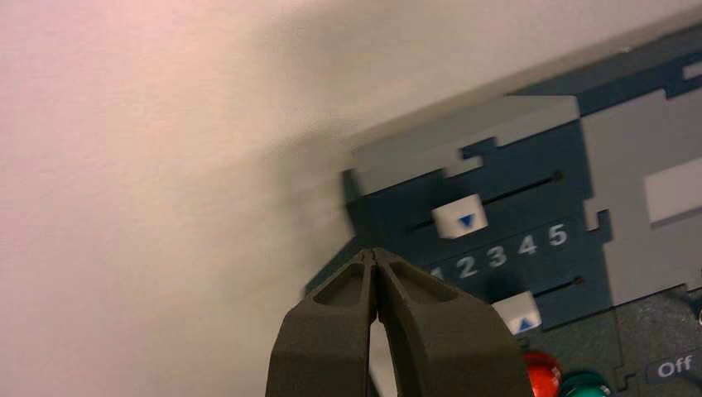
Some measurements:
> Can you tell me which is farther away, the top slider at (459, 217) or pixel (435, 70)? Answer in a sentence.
Given the top slider at (459, 217) and pixel (435, 70), the farther one from the lens is pixel (435, 70).
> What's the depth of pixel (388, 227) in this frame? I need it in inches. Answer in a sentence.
From the viewpoint of this photo, pixel (388, 227) is 6.3 inches away.
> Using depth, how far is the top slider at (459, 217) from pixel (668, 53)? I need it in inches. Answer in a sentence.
The straight-line distance between the top slider at (459, 217) and pixel (668, 53) is 4.8 inches.
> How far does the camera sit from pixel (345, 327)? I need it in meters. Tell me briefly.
The distance between the lens and pixel (345, 327) is 0.077 meters.
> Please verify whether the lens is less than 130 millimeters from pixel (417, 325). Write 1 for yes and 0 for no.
1
